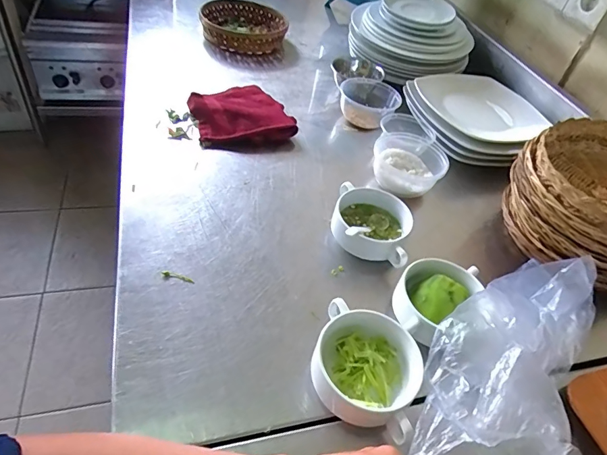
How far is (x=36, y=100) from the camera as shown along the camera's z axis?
65.36 inches

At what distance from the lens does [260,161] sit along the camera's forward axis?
0.68 m

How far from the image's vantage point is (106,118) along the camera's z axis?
6.048ft

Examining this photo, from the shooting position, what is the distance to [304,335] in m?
0.47

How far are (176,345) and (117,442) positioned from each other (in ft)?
0.40

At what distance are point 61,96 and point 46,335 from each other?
1.05m

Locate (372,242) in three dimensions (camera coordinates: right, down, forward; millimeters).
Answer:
(85, 18, 522)

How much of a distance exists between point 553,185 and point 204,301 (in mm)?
455

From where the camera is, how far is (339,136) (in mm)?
816

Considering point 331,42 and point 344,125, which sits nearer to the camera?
point 344,125

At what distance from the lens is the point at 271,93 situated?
2.774ft

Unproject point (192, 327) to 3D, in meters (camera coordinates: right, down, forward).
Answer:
(-0.119, 0.108, 0.451)

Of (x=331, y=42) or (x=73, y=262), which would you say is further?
(x=73, y=262)

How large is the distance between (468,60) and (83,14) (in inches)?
59.76

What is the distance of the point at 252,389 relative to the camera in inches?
16.40

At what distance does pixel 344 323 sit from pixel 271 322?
8.7cm

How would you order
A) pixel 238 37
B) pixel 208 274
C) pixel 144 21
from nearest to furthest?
pixel 208 274 → pixel 238 37 → pixel 144 21

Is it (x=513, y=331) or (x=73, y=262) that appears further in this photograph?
(x=73, y=262)

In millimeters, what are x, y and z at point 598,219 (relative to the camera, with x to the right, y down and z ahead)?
(353, -10, 503)

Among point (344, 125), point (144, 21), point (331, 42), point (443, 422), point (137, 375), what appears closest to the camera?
point (443, 422)

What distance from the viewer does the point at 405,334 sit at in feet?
1.43

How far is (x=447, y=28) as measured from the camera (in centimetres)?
92.4

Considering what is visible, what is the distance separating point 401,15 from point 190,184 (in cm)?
66.7
